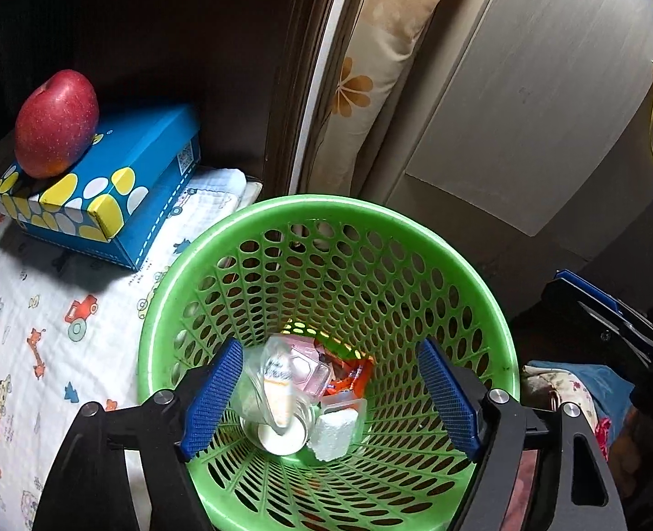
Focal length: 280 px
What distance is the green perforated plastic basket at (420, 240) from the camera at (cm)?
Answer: Around 24 centimetres.
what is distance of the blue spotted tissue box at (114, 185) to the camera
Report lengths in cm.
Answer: I'd say 15 centimetres.
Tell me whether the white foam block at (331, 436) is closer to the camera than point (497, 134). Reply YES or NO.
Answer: YES.
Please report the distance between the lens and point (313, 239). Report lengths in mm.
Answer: 254 millimetres, roughly.
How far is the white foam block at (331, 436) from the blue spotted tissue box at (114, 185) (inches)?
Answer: I'd say 13 inches.
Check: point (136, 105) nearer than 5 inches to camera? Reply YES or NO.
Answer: NO.
